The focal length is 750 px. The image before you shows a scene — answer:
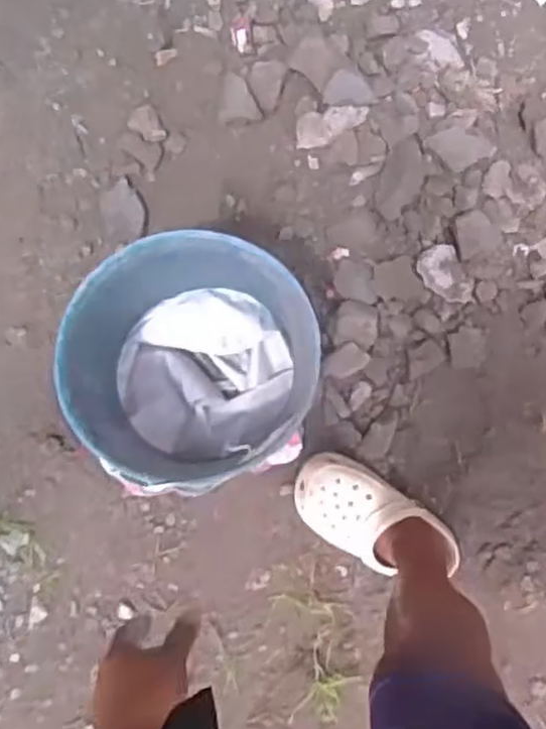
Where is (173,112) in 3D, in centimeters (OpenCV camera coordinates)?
(-16.1, -42.9, 123.1)

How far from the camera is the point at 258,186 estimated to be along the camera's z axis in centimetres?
125.0

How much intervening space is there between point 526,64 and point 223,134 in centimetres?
53.6

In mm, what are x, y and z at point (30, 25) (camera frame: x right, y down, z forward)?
(-401, -576, 1244)

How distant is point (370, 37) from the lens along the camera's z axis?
1185 millimetres

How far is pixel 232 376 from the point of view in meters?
1.246

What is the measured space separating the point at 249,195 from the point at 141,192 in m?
0.176

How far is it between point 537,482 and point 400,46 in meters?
0.786

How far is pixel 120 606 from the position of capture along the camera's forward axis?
1.321 m

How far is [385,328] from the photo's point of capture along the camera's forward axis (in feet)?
4.007

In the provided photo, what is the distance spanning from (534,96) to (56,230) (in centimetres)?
83.1

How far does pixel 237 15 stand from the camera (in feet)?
3.920

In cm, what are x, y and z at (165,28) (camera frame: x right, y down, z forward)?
(-17.6, -56.6, 120.6)

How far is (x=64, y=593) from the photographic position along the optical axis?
1318 millimetres

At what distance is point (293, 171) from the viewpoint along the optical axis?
1.236 m

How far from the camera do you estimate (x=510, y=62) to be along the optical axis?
1173mm
